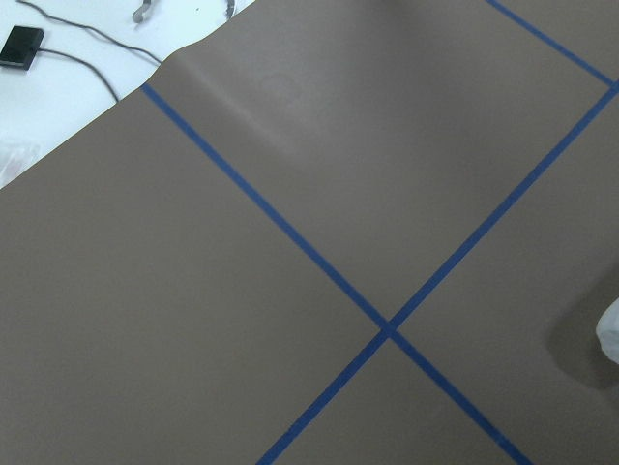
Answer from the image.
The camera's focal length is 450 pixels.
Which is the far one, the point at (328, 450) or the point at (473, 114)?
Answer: The point at (473, 114).
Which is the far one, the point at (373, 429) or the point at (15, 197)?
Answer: The point at (15, 197).
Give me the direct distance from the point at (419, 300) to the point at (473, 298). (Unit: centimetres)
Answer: 5.4 cm.
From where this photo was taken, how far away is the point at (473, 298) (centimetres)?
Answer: 45.1 cm.
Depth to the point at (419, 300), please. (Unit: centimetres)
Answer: 45.1 cm.
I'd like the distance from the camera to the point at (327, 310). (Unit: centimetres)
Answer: 44.8 cm.
